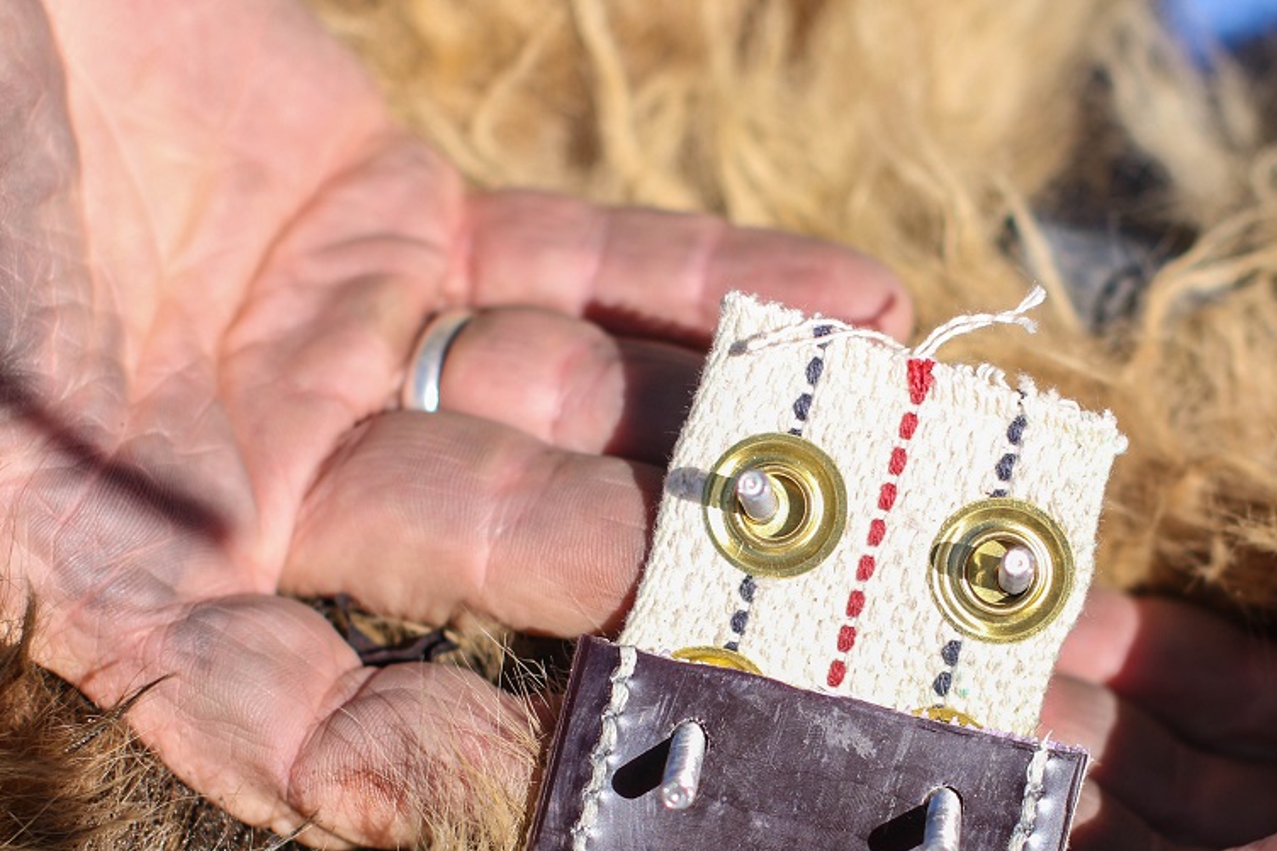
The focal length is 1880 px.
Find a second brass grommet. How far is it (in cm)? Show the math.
Location: (793, 513)
Opposite edges: (771, 578), (781, 433)
Size in pixels = sqrt((781 - 771)^2 + (578 - 433)^2) = 145 px
Real size ≈ 1.8 cm
Distance = focal length * real size / size in pixels = 1880 * 1.8 / 145 = 23.3 cm
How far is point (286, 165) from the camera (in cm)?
29.9
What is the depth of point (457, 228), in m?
0.307
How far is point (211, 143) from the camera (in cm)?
29.0
